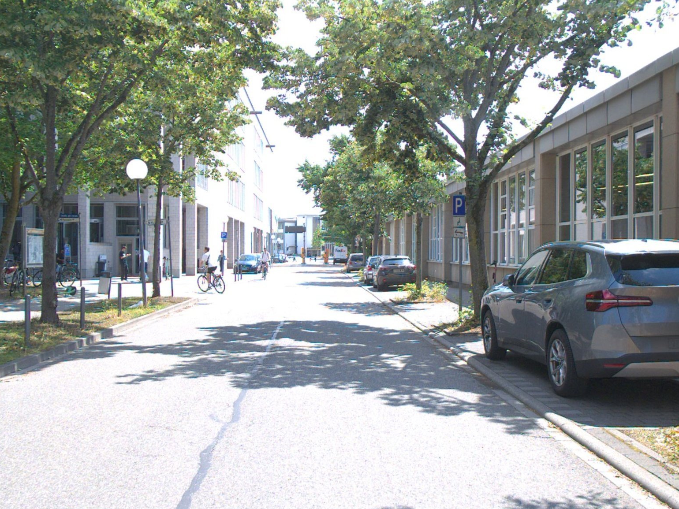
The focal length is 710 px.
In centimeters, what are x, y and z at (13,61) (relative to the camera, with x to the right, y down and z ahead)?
(-542, -305, 1181)

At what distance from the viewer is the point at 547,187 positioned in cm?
2009

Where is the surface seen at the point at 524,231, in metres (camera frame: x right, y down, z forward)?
(6.03, -0.73, 23.15)

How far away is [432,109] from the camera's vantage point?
1512 cm

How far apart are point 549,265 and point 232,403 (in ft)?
13.8

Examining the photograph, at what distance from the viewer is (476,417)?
7009 mm

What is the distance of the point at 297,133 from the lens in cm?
1804

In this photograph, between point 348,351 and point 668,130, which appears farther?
point 668,130

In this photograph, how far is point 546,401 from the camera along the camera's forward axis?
7.50 meters

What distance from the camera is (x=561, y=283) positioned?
8.05 m

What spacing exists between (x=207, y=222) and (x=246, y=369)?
45.1m

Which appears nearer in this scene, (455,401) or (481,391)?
(455,401)

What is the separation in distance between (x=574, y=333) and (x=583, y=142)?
11396mm

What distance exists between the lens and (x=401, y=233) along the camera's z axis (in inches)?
2272

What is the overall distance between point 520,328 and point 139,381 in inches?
190

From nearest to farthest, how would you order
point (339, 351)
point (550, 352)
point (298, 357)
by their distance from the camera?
point (550, 352), point (298, 357), point (339, 351)

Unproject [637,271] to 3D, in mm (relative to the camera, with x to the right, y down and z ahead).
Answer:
(2995, 161, 7168)

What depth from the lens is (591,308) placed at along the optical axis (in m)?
7.30

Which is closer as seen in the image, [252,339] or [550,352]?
[550,352]

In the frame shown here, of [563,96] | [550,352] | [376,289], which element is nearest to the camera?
[550,352]

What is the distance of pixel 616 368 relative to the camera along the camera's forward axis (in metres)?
7.07

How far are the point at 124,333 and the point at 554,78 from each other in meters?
9.48

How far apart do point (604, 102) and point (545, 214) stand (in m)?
5.16
